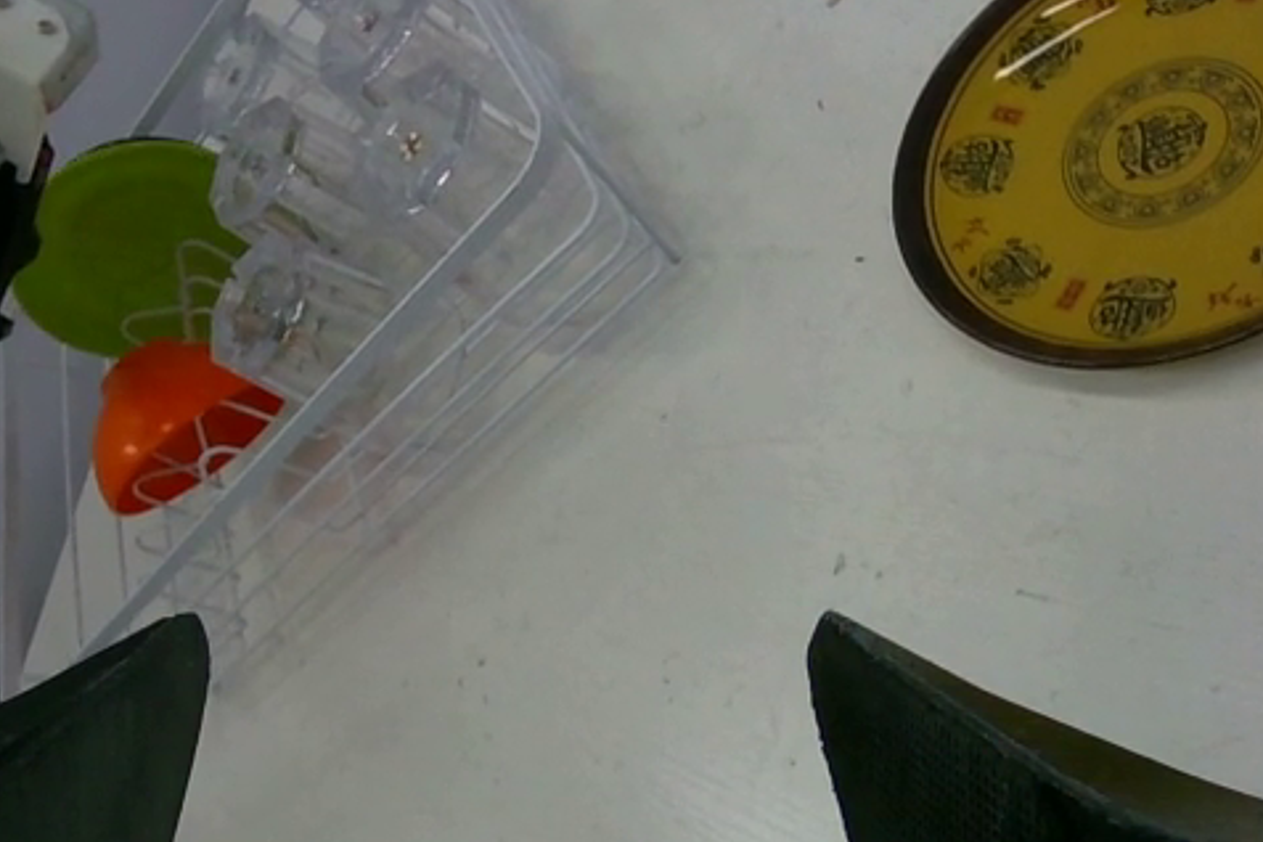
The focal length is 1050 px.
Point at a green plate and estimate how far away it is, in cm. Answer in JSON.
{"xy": [115, 218], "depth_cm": 57.5}
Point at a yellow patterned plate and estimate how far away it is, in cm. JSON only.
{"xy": [1116, 165], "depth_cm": 31.4}
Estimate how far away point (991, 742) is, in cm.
9.3
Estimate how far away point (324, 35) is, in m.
0.48
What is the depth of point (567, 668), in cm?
42.0
